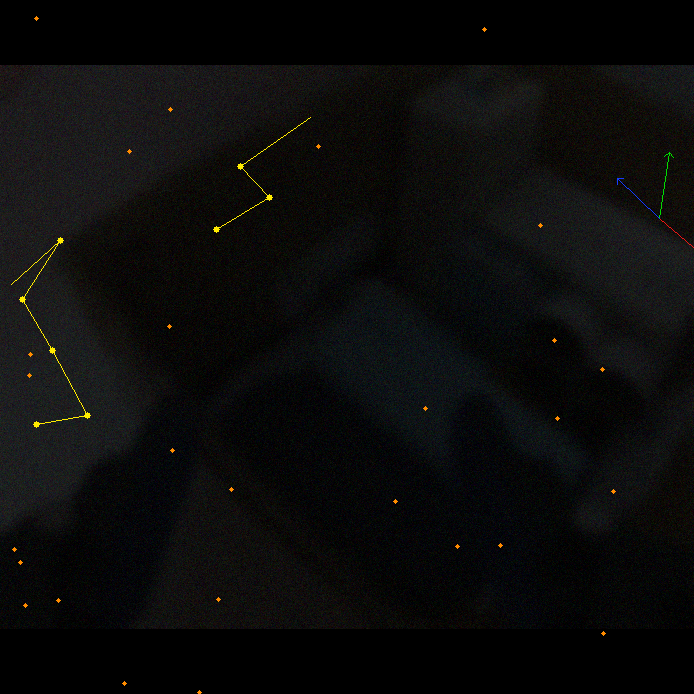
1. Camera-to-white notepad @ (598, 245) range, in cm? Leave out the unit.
30.2
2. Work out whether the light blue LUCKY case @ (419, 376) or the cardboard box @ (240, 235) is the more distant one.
light blue LUCKY case
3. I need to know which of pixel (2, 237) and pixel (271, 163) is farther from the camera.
pixel (2, 237)
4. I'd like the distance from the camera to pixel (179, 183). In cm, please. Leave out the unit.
22.4
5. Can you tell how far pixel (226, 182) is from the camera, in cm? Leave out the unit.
24.2
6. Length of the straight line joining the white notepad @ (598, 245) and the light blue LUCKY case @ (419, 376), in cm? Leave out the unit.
12.6
